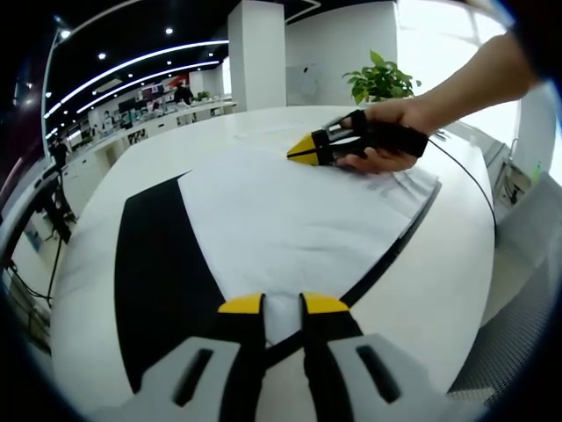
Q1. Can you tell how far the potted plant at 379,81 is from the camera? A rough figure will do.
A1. around 61 cm

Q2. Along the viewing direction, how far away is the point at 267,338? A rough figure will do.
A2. around 10 cm

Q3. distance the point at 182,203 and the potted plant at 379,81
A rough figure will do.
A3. around 92 cm

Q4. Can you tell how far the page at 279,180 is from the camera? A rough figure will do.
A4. around 25 cm

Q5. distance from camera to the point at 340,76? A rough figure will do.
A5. around 228 cm

